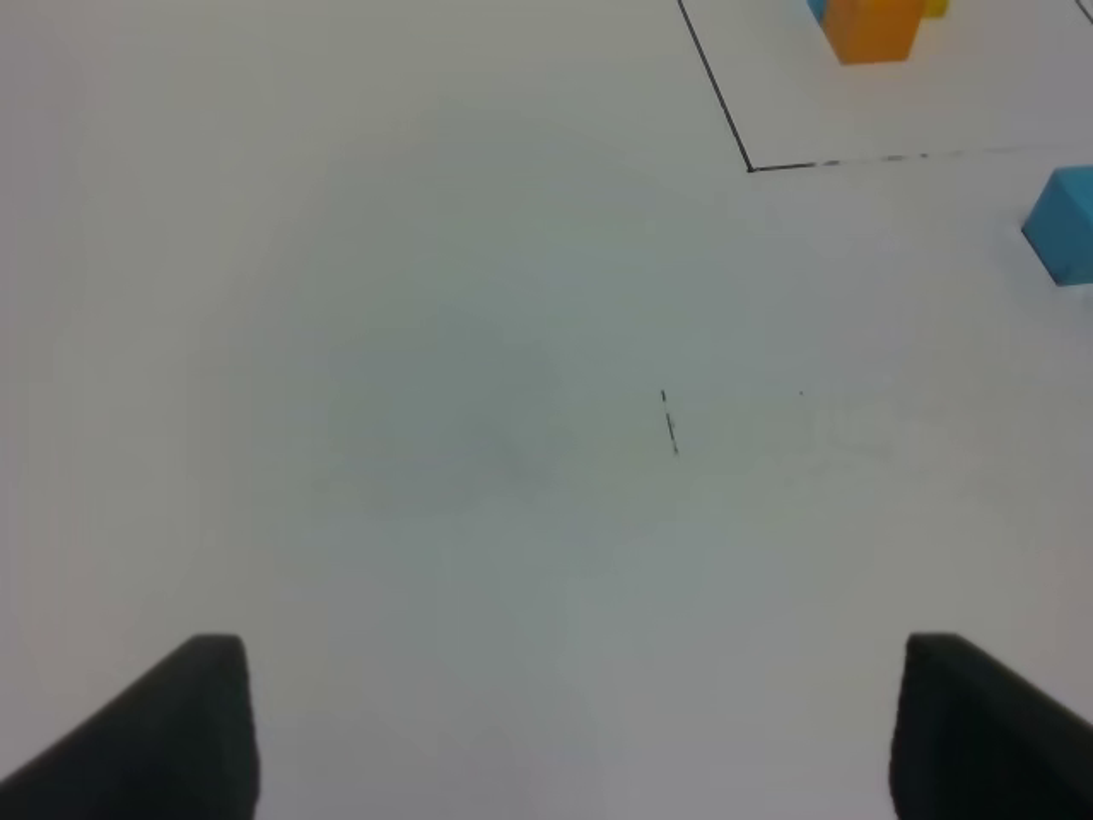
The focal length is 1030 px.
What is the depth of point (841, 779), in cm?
35.3
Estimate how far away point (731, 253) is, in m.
0.500
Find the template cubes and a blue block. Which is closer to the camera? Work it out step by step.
Template cubes: at (875, 28), depth ≈ 57.4 cm
Blue block: at (1068, 224), depth ≈ 48.0 cm
Compare the depths: 48.0 < 57.4
Closer to the camera: blue block
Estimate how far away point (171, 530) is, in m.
0.399
